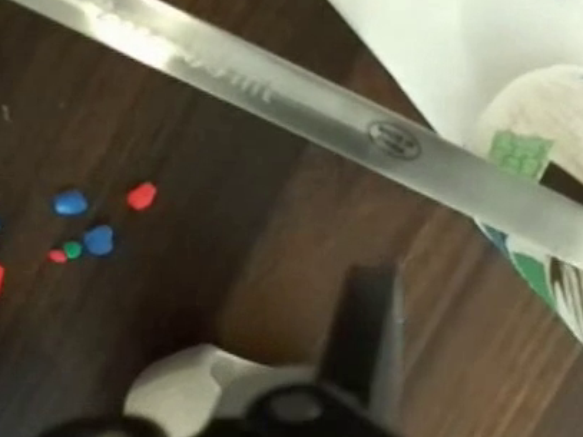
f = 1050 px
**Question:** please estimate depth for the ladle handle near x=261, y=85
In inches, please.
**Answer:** 8.3 in

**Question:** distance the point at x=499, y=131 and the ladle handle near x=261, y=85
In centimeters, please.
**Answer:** 10.4 cm

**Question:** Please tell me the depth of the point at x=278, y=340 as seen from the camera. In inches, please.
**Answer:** 12.9 in

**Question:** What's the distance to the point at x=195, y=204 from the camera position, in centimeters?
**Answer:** 30.8 cm

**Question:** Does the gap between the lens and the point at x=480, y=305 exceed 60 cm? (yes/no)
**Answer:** No

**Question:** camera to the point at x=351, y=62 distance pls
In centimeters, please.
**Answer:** 30.3 cm

